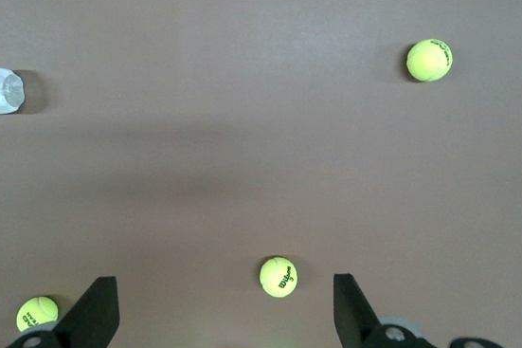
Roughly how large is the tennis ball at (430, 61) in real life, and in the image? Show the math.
True span ≈ 6.4 cm
Endpoints: (414, 45), (443, 74)
Span in pixels = √((443 − 414)² + (74 − 45)²) = 41 px
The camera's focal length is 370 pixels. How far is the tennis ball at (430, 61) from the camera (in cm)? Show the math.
Distance from the camera = focal length × true span / span in pixels = 370 × 6.4 / 41 = 57.8 cm
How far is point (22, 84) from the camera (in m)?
0.636
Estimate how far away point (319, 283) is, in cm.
71.2
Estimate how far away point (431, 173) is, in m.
0.665
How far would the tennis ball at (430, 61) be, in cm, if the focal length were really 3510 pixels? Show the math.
Distance from the camera = focal length × true span / span in pixels = 3510 × 6.4 / 41 = 547.9 cm
